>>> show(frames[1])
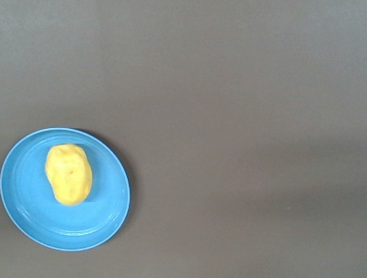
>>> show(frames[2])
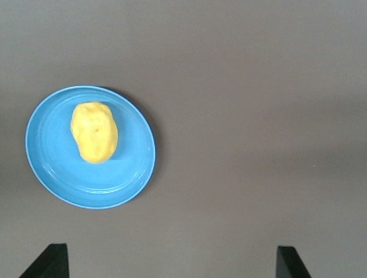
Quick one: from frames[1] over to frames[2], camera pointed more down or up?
Down.
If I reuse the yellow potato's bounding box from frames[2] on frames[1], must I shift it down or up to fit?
Down.
